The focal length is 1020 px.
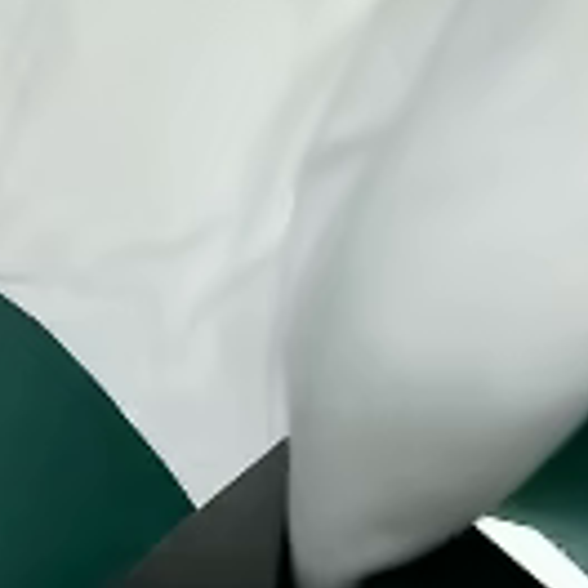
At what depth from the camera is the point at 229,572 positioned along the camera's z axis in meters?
0.12

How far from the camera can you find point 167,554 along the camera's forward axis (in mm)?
119

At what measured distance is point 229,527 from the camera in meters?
0.13

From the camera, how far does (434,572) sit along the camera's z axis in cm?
11.6

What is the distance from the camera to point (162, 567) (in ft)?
0.39
